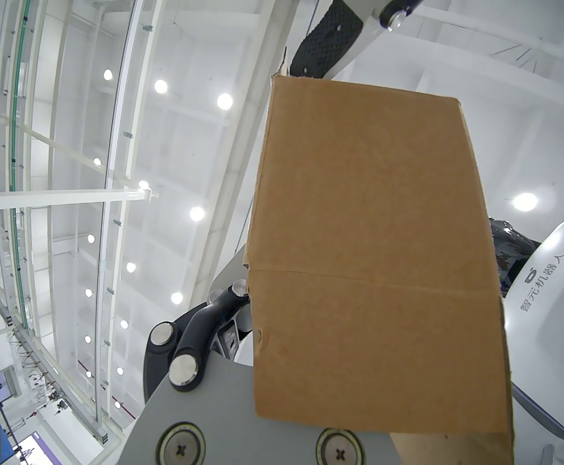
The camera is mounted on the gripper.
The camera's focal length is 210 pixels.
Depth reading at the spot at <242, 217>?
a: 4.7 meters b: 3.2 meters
b
